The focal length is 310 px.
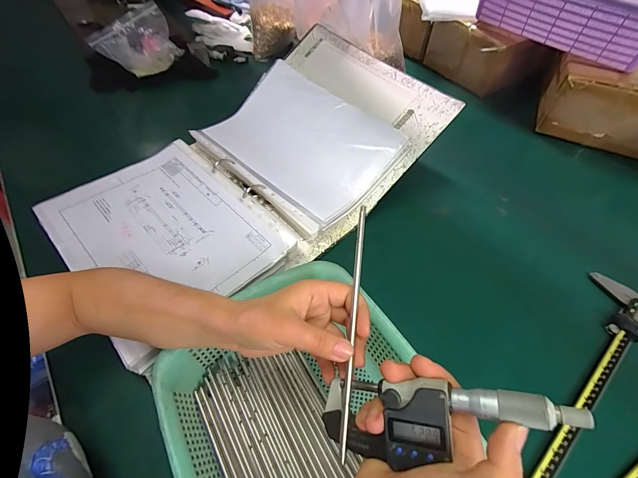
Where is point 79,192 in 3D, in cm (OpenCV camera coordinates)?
(-36.5, -7.1, 47.3)

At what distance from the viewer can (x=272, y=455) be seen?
28.9 cm

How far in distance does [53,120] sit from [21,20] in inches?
20.59

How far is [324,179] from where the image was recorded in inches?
19.74

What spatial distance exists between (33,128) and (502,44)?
1.064 meters

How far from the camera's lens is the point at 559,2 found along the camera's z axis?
568 millimetres

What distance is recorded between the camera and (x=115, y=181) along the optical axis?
19.40 inches

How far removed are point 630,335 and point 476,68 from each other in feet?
2.090

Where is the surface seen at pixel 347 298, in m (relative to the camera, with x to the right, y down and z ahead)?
(0.023, 0.049, 0.259)

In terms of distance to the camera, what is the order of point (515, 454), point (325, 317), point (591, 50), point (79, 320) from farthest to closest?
point (591, 50) > point (79, 320) > point (325, 317) > point (515, 454)

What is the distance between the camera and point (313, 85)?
1.921 feet

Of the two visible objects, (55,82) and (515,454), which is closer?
(515,454)

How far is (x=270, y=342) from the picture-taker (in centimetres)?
22.9

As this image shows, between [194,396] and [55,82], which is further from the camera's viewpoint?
[55,82]

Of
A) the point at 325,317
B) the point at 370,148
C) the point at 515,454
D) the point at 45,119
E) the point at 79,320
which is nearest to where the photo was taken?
the point at 515,454

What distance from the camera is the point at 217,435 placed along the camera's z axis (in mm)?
295

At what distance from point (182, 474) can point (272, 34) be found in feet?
2.978

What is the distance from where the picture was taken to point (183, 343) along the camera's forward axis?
27.9 cm

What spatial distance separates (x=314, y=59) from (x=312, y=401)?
62.1cm

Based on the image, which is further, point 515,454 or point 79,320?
point 79,320

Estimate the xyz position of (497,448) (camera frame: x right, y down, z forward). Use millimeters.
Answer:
(98, 115, 170)

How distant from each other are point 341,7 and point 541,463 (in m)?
0.731

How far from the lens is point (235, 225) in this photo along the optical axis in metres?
0.446
